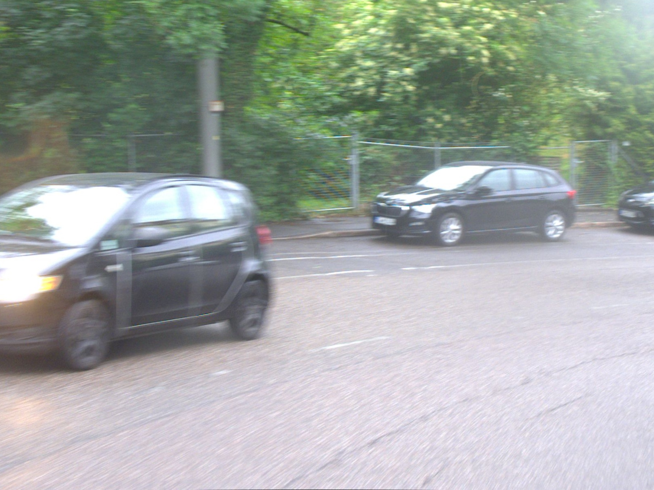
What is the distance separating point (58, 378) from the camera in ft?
34.3

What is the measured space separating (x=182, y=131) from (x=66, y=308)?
54.0 feet

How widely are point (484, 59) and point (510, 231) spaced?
5.62 m

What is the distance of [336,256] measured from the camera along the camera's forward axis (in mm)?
22067

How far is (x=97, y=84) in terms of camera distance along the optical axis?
27254 millimetres

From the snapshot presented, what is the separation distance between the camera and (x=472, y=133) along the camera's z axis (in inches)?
1263

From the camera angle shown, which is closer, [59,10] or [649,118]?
[59,10]

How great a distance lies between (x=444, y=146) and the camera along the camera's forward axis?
3181cm

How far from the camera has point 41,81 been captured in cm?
2754

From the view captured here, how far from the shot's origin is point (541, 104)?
31.6m

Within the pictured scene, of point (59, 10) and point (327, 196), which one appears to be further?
point (327, 196)

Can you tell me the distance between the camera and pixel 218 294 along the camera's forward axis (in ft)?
40.8

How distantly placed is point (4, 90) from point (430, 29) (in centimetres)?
995

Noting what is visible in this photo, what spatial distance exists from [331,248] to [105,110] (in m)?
6.99

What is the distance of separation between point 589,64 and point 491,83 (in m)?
7.52

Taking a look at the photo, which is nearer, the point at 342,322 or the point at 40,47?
the point at 342,322

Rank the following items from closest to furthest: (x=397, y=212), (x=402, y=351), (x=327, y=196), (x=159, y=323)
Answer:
1. (x=159, y=323)
2. (x=402, y=351)
3. (x=397, y=212)
4. (x=327, y=196)

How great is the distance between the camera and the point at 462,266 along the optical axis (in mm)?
21414

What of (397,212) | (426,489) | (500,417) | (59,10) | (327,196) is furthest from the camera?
(327,196)

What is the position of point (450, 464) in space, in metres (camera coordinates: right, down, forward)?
(0.71, 1.26, 8.11)

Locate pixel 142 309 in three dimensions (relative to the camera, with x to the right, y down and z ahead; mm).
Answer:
(-1532, 535, 11598)

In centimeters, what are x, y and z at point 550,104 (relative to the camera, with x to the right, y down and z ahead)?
(503, -314, 3155)

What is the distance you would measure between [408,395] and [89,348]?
253cm
